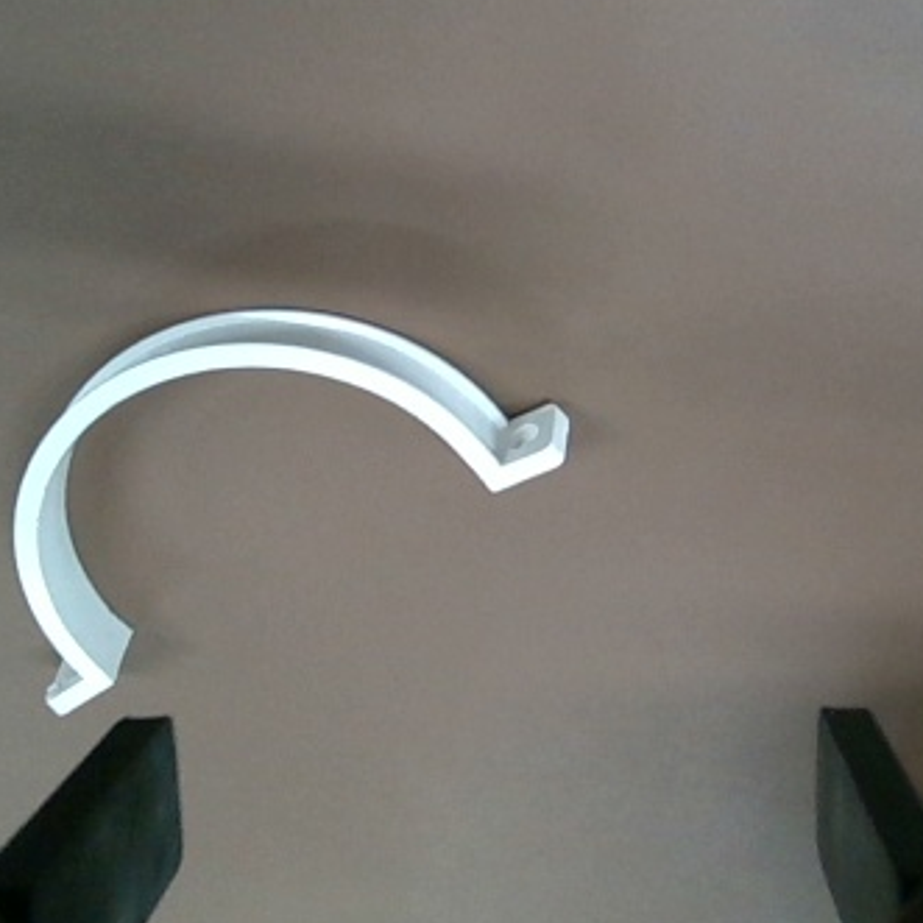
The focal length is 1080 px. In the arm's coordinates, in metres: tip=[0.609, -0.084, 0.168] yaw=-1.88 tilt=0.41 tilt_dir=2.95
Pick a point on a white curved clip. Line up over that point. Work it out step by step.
White curved clip: at (232, 349)
Going straight down, the gripper lands at: (503, 257)
Gap right in the image ≈ -0.078 m
Gap up in the image ≈ -0.016 m
Image right, in the arm's axes = (cos(yaw), sin(yaw)) = (cos(-1.88), sin(-1.88)) = (-0.304, -0.953)
Image up, in the arm's axes = (-sin(yaw), cos(yaw)) = (0.953, -0.304)
Move = gap right × image right + gap up × image up = -0.078 × (-0.304, -0.953) + (-0.016) × (0.953, -0.304) = (0.008, 0.079) m
Goal = tip + move = (0.609, -0.084) + (0.008, 0.079) = (0.617, -0.005) m
Length of the move = √(0.008² + 0.079²) = 0.079 m
Lined up already (within 0.02 m)? 0.079 ≥ 0.02, so no
